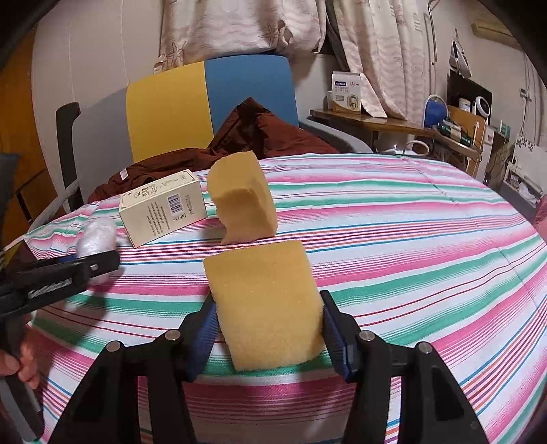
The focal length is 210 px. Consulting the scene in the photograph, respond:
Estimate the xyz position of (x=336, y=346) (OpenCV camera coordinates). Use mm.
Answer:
(27, 43, 73)

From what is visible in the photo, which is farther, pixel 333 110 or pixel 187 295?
pixel 333 110

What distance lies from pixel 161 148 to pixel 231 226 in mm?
790

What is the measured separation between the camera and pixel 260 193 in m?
0.17

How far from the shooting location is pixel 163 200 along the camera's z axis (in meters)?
0.20

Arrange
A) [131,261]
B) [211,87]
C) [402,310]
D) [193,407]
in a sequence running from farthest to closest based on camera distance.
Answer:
[211,87] → [131,261] → [402,310] → [193,407]

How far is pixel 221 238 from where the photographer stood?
207mm

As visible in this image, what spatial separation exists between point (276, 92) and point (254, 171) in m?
0.81

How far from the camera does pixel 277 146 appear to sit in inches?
23.94

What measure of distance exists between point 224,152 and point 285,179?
47.7 centimetres

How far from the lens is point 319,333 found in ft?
0.32

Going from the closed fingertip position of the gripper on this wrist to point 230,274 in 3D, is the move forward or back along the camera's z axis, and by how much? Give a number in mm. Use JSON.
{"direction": "back", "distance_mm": 24}

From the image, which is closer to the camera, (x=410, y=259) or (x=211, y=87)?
(x=410, y=259)

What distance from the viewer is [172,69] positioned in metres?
0.62

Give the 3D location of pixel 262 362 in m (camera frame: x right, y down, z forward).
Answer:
(-0.003, 0.062, 0.092)

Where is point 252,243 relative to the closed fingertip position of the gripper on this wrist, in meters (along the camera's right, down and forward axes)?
(-0.016, -0.032, 0.068)

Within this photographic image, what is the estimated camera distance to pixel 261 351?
0.301ft

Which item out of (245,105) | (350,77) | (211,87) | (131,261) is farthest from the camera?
(350,77)

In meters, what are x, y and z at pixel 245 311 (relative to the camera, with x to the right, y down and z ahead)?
(-0.011, 0.035, 0.096)

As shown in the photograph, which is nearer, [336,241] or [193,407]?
[193,407]

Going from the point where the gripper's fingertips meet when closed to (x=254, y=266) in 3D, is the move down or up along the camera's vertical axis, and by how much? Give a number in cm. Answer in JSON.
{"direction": "up", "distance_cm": 2.2}

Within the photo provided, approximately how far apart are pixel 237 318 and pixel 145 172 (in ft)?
2.76

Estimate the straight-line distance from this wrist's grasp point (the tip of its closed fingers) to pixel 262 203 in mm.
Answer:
77

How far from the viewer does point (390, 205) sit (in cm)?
23.1

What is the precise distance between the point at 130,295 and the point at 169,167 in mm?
711

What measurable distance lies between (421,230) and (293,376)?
0.657 ft

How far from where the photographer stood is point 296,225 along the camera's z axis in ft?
0.69
